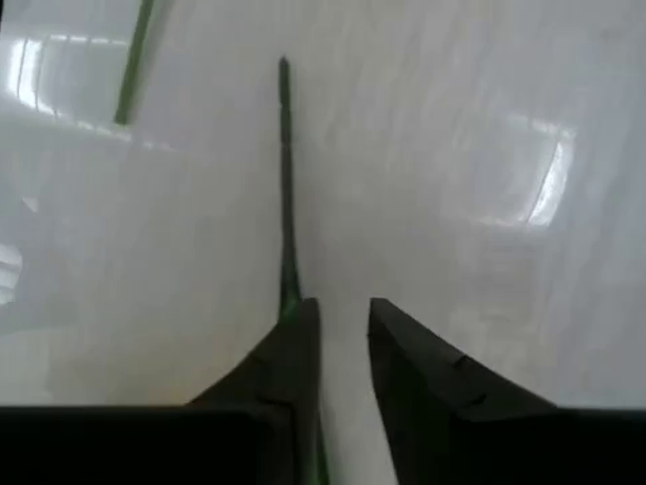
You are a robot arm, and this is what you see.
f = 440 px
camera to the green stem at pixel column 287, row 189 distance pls 177 mm
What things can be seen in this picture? Two green stem-like objects, dark gripper fingers, a pale shiny surface
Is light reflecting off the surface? Yes, there are bright reflections
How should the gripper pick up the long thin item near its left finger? Gently, closing the fingers across its narrow width
